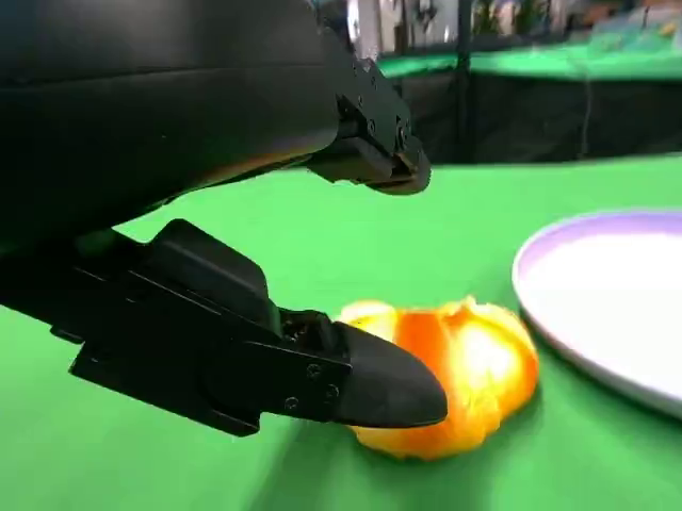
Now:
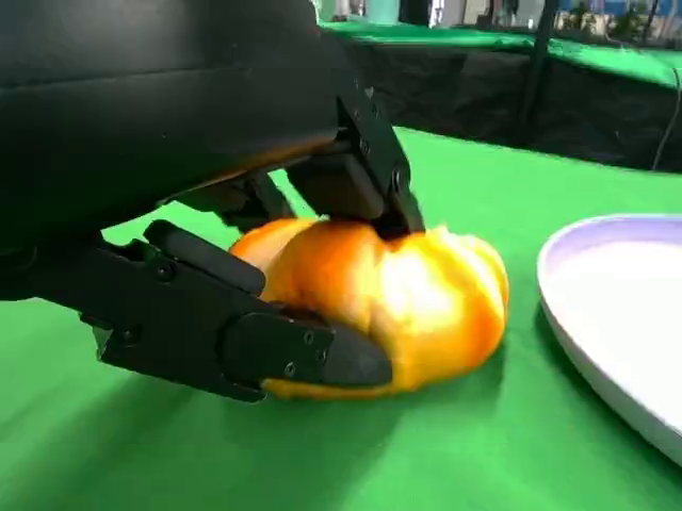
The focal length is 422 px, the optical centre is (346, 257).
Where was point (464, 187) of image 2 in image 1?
[432, 215]
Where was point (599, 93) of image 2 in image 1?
[522, 95]
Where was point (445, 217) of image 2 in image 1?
[426, 247]
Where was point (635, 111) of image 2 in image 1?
[555, 104]
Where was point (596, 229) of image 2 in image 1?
[543, 236]
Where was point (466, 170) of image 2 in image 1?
[429, 197]
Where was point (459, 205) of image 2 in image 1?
[434, 233]
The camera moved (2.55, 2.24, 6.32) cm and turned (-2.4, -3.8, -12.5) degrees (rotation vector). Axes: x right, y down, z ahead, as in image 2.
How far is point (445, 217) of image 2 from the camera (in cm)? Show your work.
In image 1: (426, 247)
Lens distortion: small
Corrected for the turn = (426, 247) rotated by (2.4, 3.8, 12.5) degrees = (457, 250)
Shift in y = 250 - 217 = 33 px
Pixels from centre = 250 - 257 = -7 px
Depth = (focal length * move down - pixels from centre * move ahead) / shift = (422 * 2.24 - (-7) * 6.32) / 33 = (945.28 - (-44.24)) / 33 = 989.52 / 33 = 30.0 cm
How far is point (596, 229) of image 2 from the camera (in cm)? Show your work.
In image 1: (543, 236)
Lens distortion: small
Corrected for the turn = (543, 236) rotated by (2.4, 3.8, 12.5) degrees = (580, 265)
Shift in y = 265 - 229 = 36 px
Pixels from centre = 265 - 257 = 8 px
Depth = (focal length * move down - pixels from centre * move ahead) / shift = (422 * 2.24 - 8 * 6.32) / 36 = (945.28 - 50.56) / 36 = 894.72 / 36 = 24.9 cm
